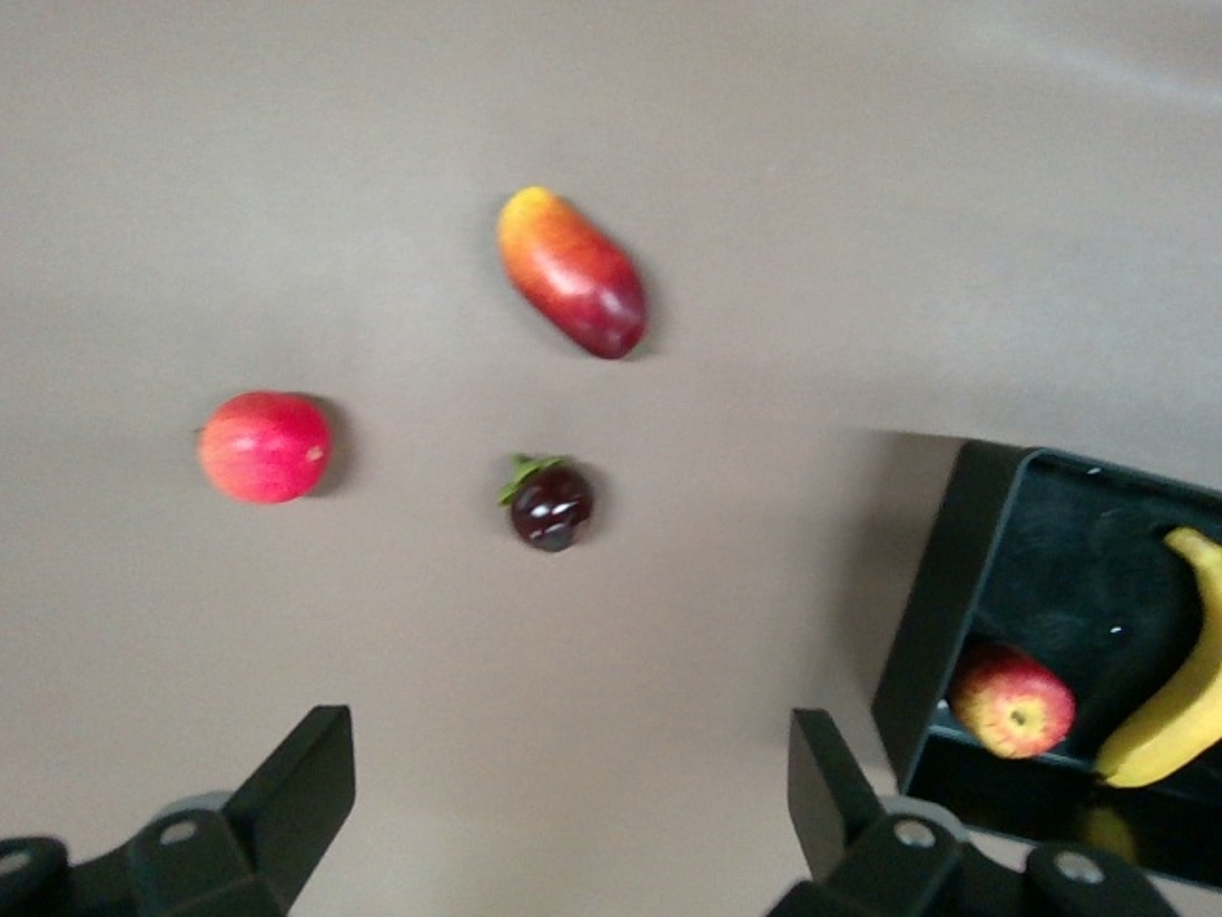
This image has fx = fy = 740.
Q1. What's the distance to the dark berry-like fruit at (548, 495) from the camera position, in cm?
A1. 48.6 cm

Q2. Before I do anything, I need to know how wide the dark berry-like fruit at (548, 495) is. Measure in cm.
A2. 6.0 cm

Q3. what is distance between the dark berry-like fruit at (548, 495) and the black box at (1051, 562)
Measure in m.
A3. 0.363 m

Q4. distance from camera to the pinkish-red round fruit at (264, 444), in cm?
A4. 47.1 cm

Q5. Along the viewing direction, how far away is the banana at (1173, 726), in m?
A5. 0.506 m

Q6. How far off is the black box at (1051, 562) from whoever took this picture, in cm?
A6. 52.8 cm

